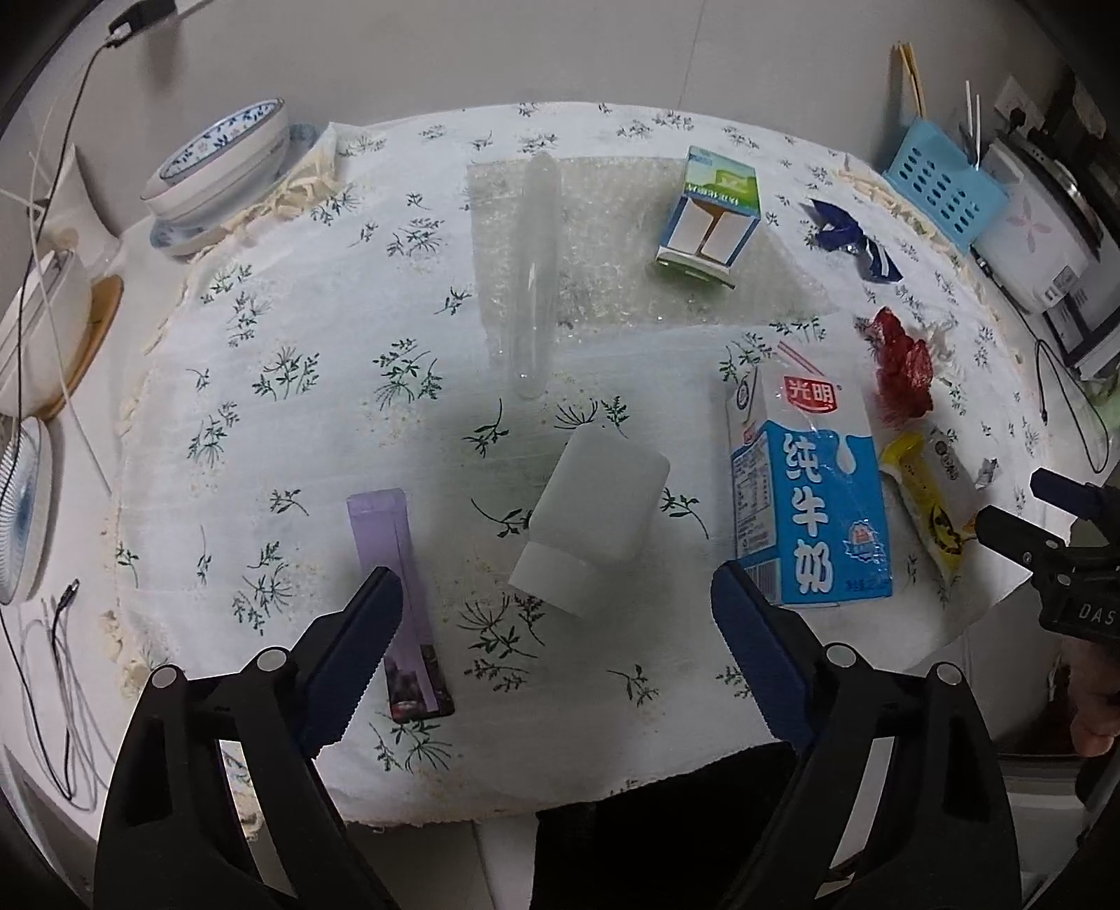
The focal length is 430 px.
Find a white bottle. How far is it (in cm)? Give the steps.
Position in the image: (596, 515)
Endpoints: (549, 604), (631, 441)
Size in pixels = sqrt((631 - 549)^2 + (604 - 441)^2) = 182 px
Real size ≈ 7.2 cm
Depth = focal length * real size / size in pixels = 430 * 7.2 / 182 = 17.0 cm
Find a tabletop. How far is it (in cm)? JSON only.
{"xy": [316, 365], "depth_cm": 21.3}
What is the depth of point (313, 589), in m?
0.170
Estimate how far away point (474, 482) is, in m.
0.194
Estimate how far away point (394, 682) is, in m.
0.158
